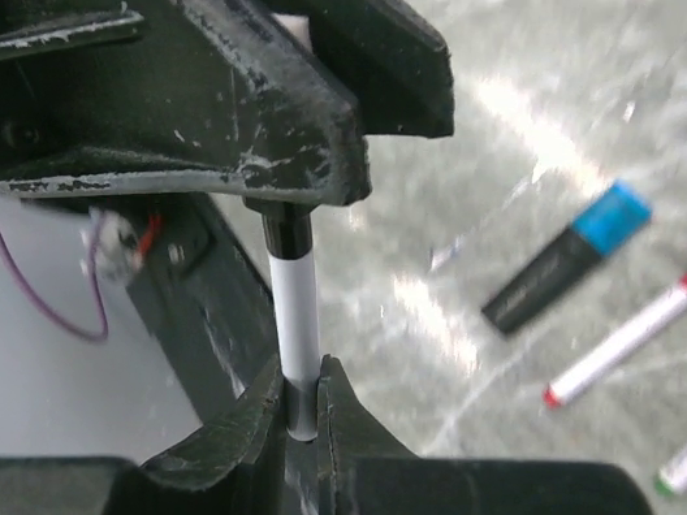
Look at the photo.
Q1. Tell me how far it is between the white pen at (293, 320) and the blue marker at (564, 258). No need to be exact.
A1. Around 22 centimeters.

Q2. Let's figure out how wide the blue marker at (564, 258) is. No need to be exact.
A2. I'd put it at 3 centimeters.

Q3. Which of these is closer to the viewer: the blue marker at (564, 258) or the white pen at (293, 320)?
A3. The white pen is in front.

